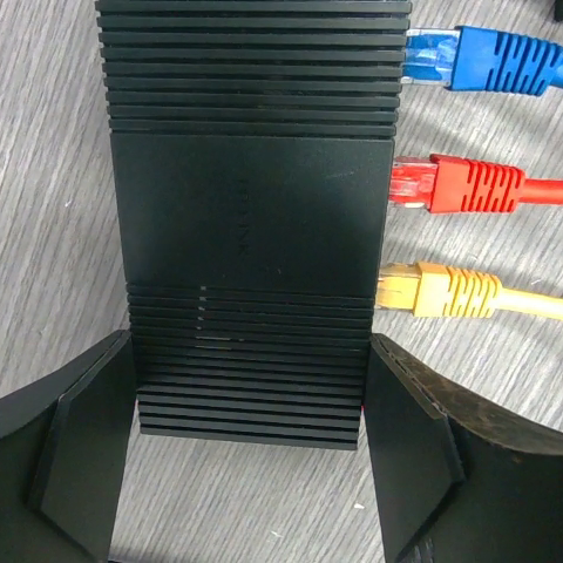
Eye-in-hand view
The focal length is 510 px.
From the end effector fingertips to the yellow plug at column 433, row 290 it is 2.2in.
